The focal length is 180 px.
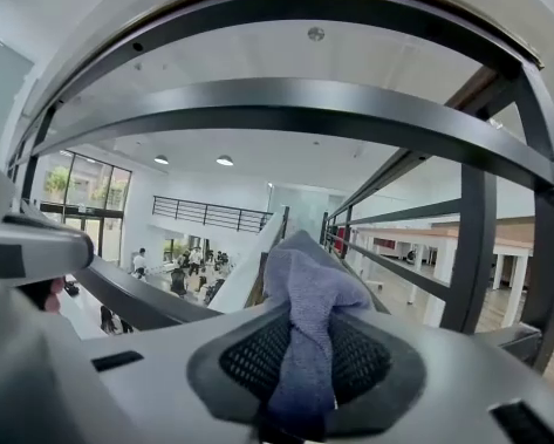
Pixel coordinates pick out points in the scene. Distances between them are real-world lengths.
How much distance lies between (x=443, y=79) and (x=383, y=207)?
452.6 centimetres

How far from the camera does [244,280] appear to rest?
134.91 inches

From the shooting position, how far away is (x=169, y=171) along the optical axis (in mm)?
8019

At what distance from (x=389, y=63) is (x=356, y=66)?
0.591 metres

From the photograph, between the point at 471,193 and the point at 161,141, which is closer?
the point at 471,193

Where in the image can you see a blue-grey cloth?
(306, 308)

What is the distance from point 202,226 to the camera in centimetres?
729.3

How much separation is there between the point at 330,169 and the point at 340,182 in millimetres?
599

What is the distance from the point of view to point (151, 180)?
766.1 cm

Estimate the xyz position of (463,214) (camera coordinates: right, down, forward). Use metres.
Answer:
(0.337, -0.011, 0.219)

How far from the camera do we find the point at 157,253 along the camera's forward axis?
8.663 metres

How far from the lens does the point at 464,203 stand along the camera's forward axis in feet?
0.717

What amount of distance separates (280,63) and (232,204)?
5.307 metres

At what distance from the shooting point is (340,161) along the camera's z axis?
6.064 meters

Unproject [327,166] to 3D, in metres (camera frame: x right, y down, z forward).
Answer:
(1.829, -2.054, 6.204)

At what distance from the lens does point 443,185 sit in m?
4.131

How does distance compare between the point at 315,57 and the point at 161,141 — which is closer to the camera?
the point at 315,57

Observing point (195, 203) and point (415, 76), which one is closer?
point (415, 76)
